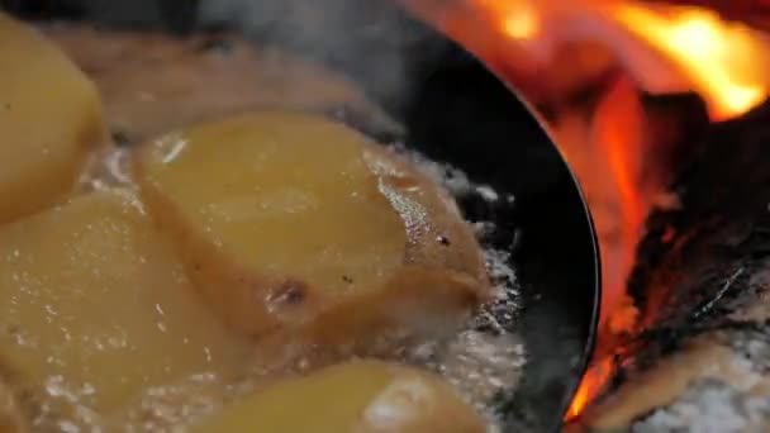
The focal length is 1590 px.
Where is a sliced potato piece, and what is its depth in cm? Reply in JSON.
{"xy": [309, 228], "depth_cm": 27.0}
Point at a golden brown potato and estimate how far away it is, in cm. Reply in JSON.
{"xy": [199, 79], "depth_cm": 32.1}
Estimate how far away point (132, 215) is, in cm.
27.3
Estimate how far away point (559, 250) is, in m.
0.286
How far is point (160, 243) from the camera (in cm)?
27.0
